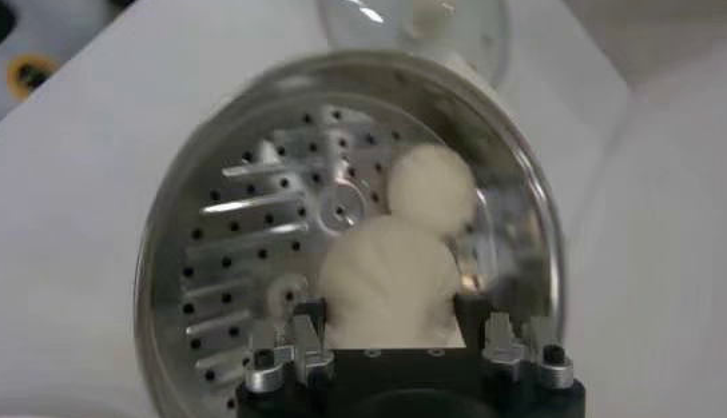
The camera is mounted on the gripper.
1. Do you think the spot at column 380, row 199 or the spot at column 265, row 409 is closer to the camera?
The spot at column 265, row 409
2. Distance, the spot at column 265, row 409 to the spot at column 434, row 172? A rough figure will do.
Around 229 millimetres
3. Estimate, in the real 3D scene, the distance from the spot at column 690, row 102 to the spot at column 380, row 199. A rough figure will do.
Around 562 millimetres
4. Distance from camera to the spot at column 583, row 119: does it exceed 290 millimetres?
Yes
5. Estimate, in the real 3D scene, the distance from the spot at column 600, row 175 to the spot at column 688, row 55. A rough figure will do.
Around 242 millimetres
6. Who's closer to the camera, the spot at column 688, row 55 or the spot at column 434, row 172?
The spot at column 434, row 172
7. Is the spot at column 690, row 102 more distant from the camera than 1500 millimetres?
No
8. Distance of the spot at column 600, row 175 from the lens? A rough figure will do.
Around 687 millimetres
